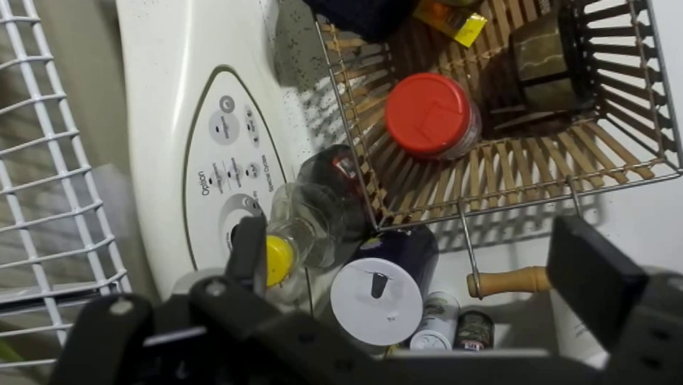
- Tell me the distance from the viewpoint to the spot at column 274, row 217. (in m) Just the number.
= 0.439
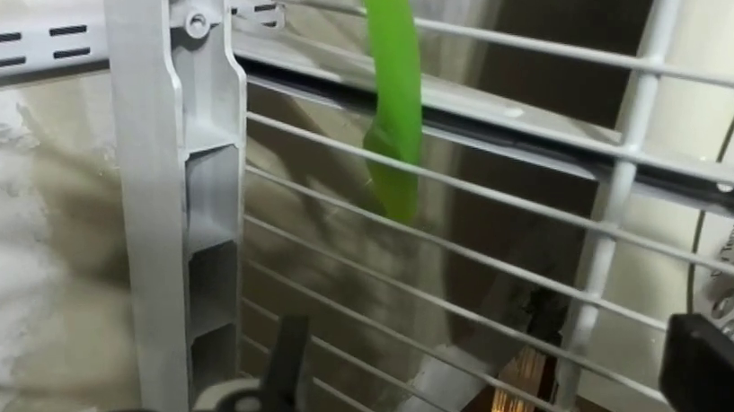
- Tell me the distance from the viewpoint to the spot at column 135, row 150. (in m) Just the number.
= 0.304
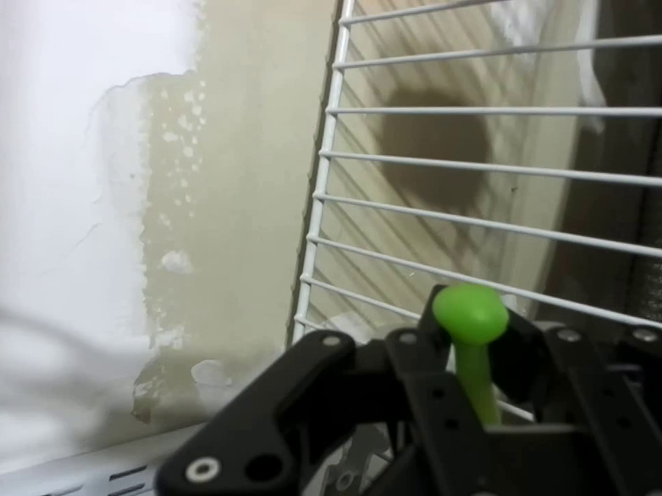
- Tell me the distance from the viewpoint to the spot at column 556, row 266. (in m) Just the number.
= 0.701
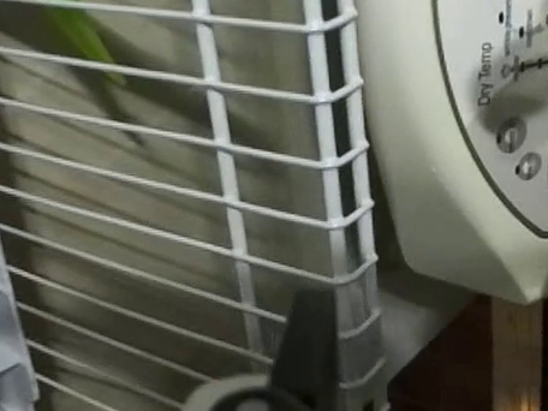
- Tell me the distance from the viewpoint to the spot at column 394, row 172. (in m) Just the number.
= 0.514
